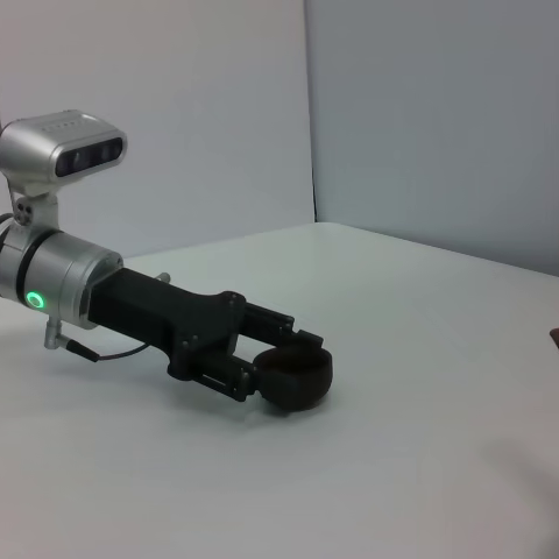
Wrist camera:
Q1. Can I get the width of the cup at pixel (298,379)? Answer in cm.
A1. approx. 4.7 cm

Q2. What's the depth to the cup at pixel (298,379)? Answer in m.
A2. approx. 0.424 m

